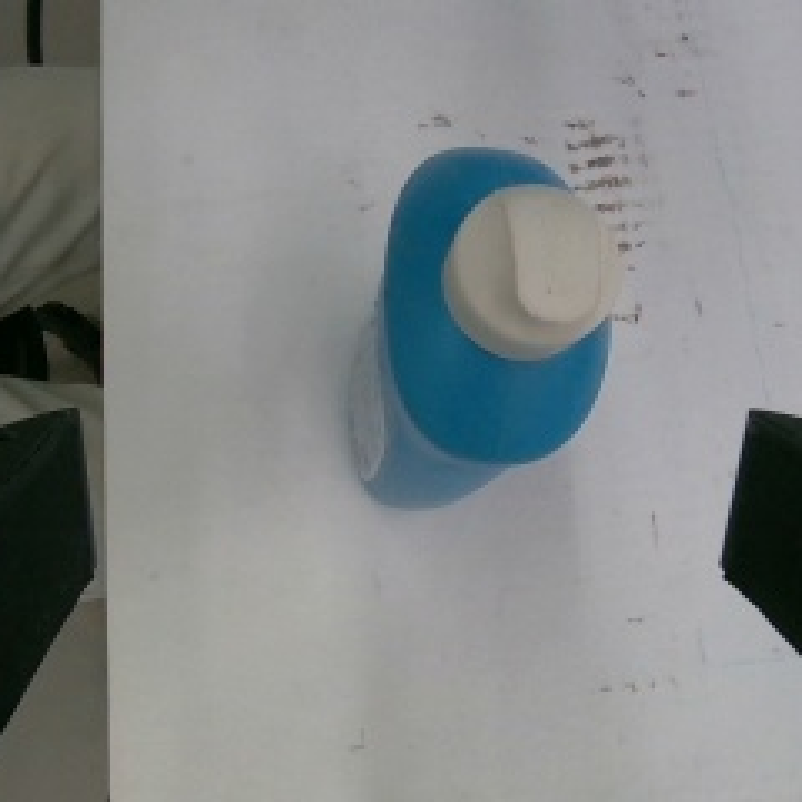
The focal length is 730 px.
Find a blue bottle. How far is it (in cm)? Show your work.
Pixel: (479, 359)
Edge pixels: (379, 310), (602, 368)
Apparent span = sqrt((602 - 379)**2 + (368 - 310)**2) = 230 px
Actual span ~ 5.1 cm
Distance from the camera = focal length * actual span / apparent span = 730 * 5.1 / 230 = 16.2 cm
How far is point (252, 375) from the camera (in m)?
0.325
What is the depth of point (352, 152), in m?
0.348
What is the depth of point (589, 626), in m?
0.310
